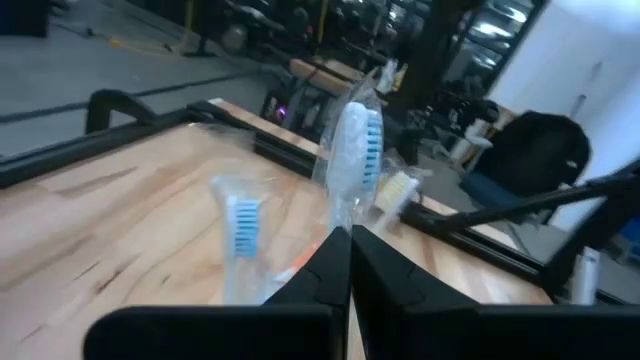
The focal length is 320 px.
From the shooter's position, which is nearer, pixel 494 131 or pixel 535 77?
pixel 494 131

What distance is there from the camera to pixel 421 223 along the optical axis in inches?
22.85

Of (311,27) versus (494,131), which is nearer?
(494,131)

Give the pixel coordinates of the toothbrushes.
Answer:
(352, 150)

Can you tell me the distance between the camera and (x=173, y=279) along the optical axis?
0.297 metres

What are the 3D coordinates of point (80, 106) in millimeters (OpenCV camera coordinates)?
(-1557, -493, 2065)

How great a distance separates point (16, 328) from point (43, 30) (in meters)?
3.537

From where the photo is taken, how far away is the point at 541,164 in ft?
7.318

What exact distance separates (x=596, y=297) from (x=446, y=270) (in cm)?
32.2

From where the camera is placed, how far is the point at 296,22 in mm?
4171

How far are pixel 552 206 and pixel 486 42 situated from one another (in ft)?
14.589

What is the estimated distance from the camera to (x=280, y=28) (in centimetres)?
401.4

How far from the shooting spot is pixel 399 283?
0.217ft

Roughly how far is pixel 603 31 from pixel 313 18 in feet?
10.753

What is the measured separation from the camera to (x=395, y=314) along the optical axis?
0.197 feet

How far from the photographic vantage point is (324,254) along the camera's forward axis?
0.081 meters

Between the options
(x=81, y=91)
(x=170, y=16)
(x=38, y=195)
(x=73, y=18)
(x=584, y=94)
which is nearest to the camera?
(x=38, y=195)

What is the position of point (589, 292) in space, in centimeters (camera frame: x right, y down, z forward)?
(42.8, 17.5, 51.3)
